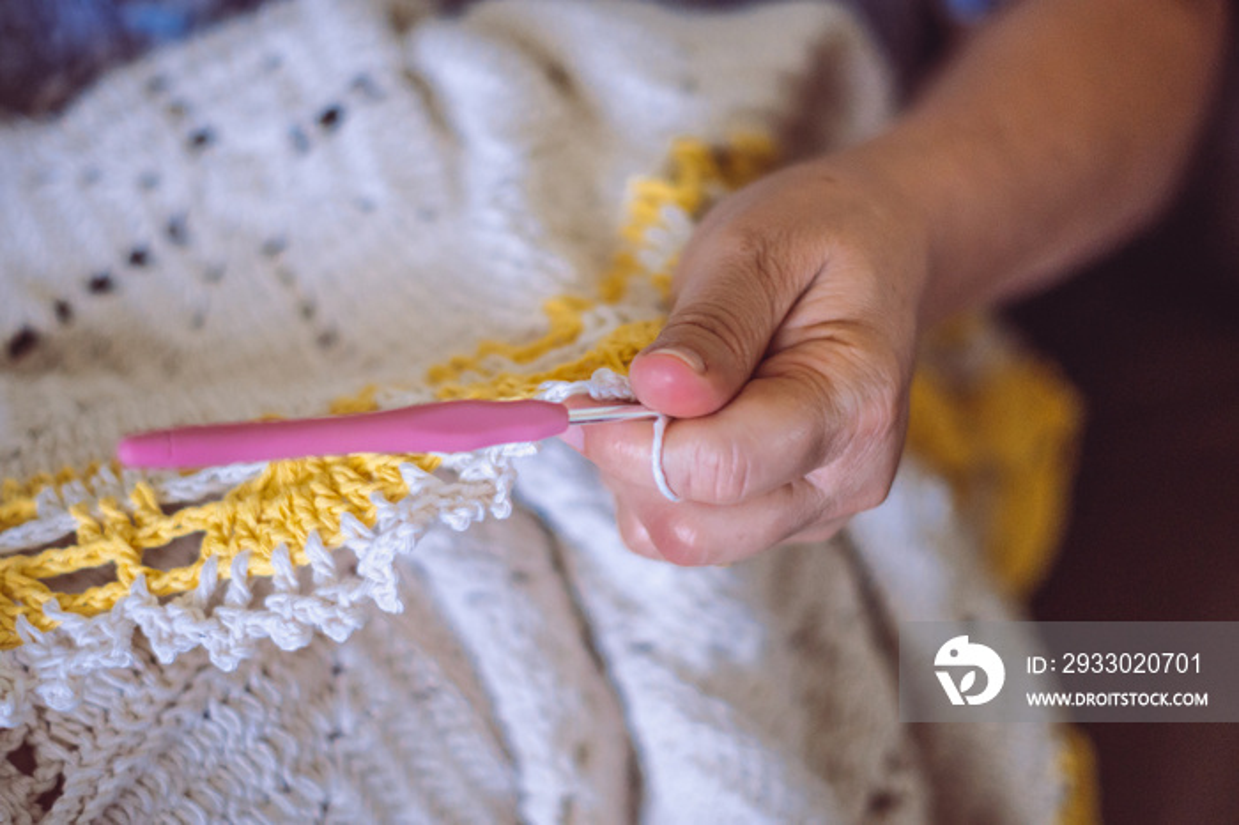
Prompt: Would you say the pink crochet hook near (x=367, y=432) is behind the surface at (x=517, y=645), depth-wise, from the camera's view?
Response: no

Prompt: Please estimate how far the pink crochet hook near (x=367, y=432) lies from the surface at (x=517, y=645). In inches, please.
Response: Straight line: 3.6 in.

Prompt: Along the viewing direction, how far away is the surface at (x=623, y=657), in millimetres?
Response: About 340 mm.

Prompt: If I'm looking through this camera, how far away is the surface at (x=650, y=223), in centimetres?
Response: It's roughly 37.4 cm from the lens.

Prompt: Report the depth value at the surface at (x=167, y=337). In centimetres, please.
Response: Maybe 35.7 cm.

